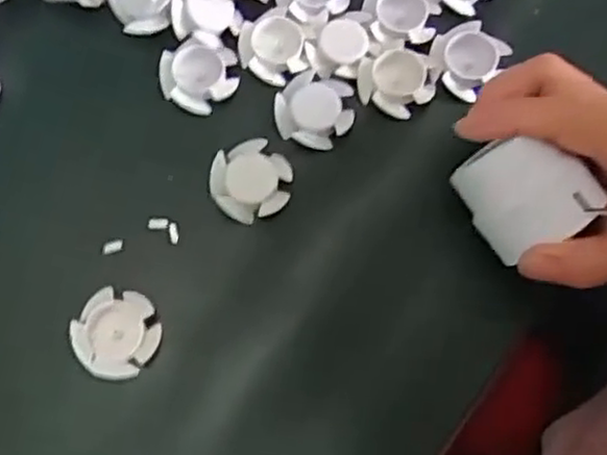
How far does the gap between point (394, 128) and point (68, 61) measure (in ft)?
0.600

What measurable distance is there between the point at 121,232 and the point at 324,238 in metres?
0.105

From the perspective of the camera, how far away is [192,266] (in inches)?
15.31

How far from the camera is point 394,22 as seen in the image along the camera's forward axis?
16.58 inches

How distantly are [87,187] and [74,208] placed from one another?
0.013 meters

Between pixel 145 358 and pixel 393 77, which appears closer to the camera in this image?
pixel 145 358

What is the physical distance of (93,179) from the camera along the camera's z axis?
1.281 ft

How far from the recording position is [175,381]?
386 millimetres

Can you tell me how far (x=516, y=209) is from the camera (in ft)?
1.128

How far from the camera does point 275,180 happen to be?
0.389 meters

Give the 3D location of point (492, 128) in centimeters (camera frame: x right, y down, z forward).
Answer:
(8.2, -4.4, 33.6)

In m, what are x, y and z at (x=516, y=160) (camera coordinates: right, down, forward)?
(0.093, -0.030, 0.338)

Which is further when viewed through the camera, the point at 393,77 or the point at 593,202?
the point at 393,77

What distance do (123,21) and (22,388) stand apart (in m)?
0.200

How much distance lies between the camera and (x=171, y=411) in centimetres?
38.4

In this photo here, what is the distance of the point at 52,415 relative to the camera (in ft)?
1.218

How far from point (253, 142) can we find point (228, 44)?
0.062 metres

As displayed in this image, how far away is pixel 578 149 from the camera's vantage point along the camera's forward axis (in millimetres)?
339

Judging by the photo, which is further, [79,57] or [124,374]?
[79,57]

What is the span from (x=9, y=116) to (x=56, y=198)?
0.185 ft

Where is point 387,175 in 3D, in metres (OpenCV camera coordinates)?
(0.043, -0.027, 0.399)
